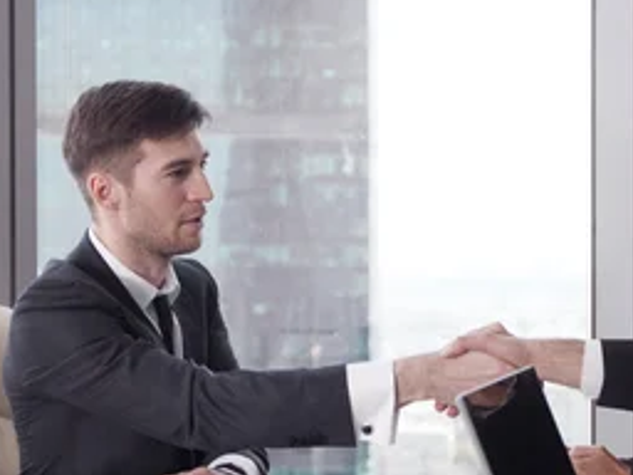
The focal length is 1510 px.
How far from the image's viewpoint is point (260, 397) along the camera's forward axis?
2374mm

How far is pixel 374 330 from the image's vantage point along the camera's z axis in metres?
3.97

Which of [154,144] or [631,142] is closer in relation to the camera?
[154,144]

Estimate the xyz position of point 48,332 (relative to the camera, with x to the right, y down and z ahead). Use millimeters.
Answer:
(-444, 158, 2519)

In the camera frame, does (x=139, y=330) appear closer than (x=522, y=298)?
Yes

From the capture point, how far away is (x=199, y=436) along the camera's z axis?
94.8 inches

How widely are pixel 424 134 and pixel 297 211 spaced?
384mm

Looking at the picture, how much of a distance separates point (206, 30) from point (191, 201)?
126 cm

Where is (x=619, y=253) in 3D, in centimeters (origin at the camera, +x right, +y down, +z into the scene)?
(76, 4, 379)

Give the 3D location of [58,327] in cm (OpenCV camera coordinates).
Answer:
(-43, 15, 252)

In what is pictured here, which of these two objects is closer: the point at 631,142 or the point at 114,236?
the point at 114,236

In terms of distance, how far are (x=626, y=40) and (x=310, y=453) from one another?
4.45ft

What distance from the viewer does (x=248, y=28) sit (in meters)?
3.94

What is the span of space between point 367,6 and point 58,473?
1.79 metres

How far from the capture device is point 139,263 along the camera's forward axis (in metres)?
2.77

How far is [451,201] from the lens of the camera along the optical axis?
12.9 ft

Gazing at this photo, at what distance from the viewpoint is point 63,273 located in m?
2.61

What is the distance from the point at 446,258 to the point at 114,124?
136 centimetres

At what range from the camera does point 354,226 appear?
3.95 m

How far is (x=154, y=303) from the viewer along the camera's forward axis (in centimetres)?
279

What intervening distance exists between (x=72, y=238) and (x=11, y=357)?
1.42 meters
